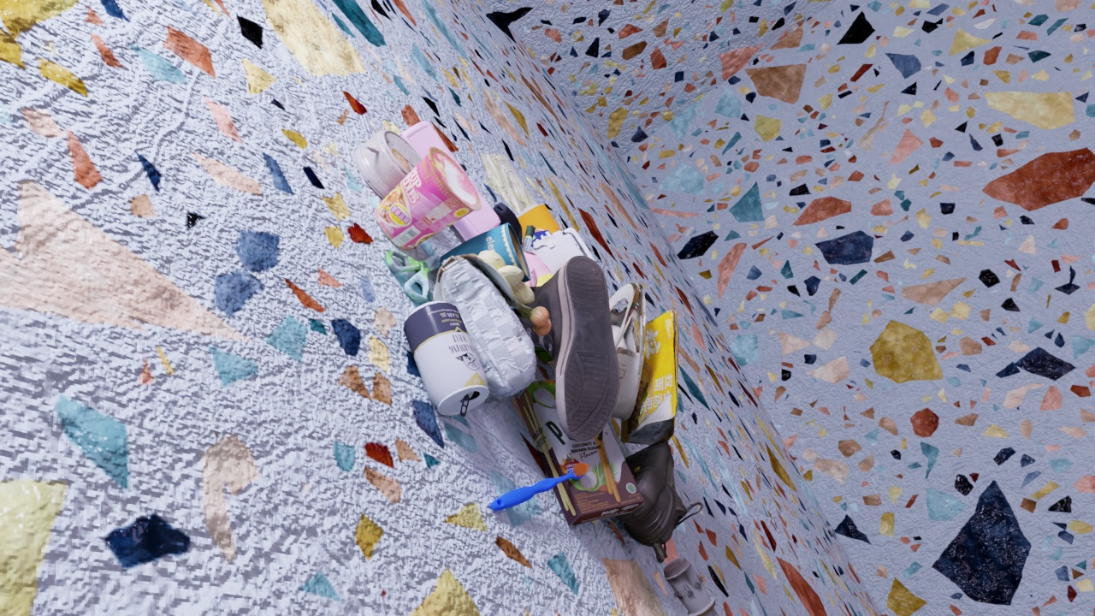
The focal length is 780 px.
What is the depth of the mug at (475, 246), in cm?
103.7
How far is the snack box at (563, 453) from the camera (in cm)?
100.2
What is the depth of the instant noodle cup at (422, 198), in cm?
99.2
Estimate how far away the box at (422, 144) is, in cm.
121.9
